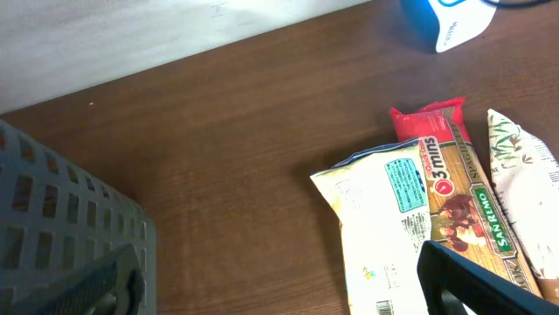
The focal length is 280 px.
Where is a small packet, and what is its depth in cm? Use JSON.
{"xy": [371, 187], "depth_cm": 32.6}
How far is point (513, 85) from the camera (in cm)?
38.8
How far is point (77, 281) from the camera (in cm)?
6.9
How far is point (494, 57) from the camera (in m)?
0.408
